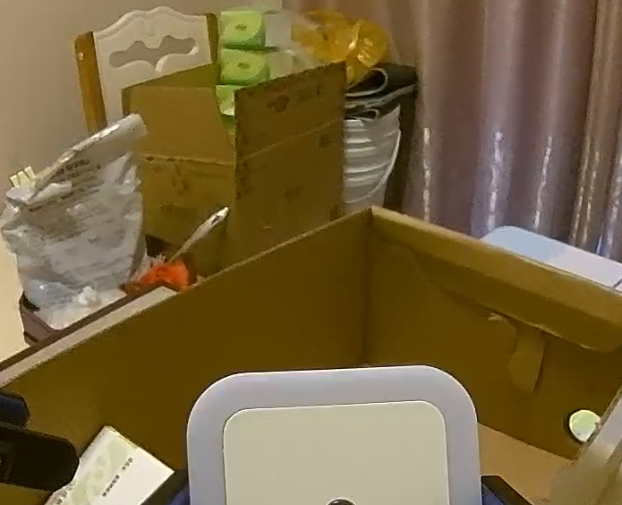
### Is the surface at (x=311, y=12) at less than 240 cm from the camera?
Yes

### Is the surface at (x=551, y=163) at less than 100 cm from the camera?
No

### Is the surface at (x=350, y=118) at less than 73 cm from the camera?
No

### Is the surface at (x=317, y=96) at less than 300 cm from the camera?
Yes

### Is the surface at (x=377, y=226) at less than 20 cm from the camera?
No

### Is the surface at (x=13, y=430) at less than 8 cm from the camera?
No

